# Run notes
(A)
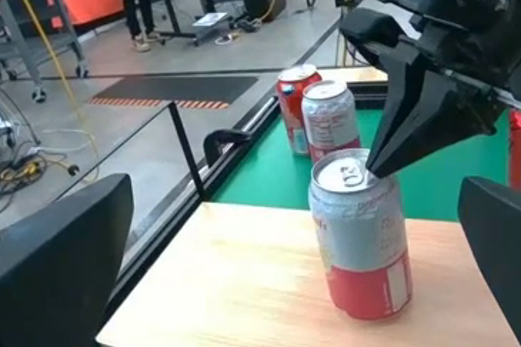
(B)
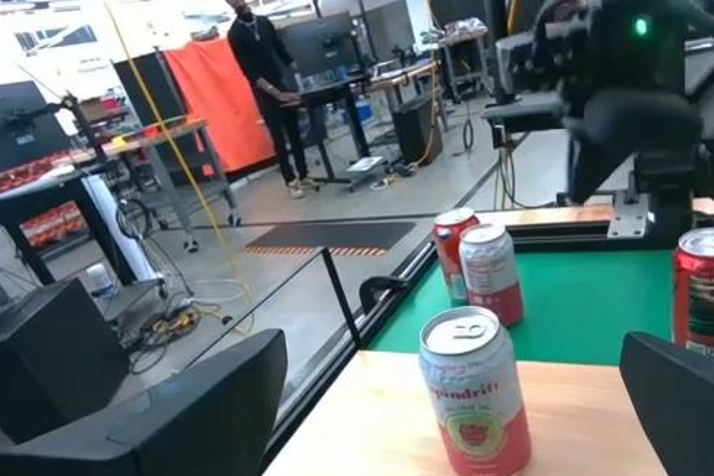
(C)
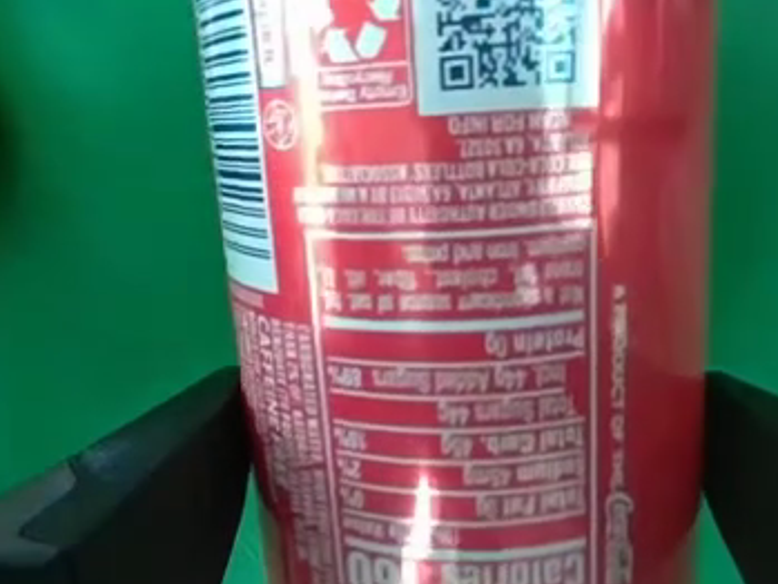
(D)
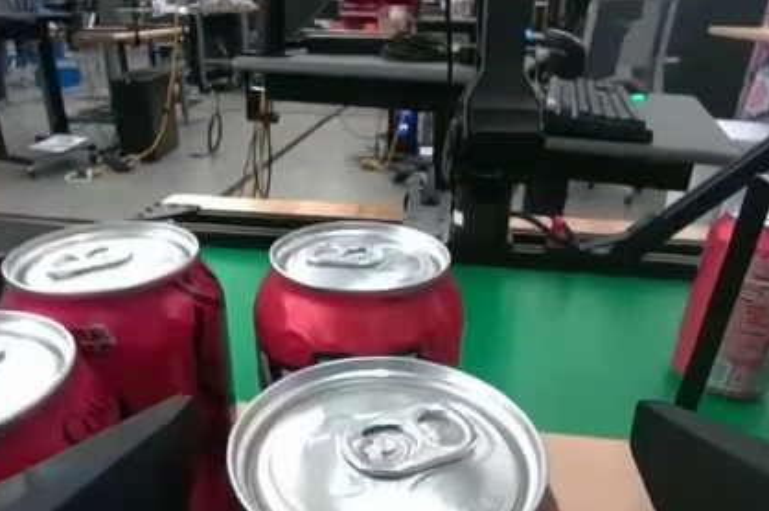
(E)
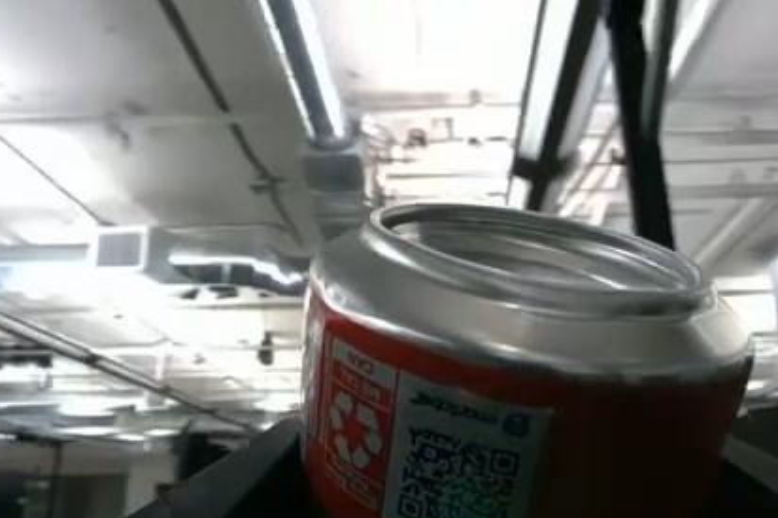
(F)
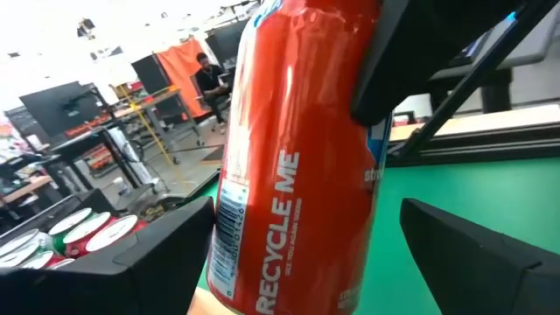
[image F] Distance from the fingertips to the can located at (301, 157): 3.1 centimeters.
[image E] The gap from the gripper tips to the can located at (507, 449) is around 4.0 centimeters.
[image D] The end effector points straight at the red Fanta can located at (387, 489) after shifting 0.6 centimeters to the left and 0.1 centimeters down.
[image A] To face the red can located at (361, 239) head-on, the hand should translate 6.2 centimeters to the right and 13.2 centimeters down.
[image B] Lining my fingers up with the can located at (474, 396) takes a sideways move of 3.1 centimeters to the right.
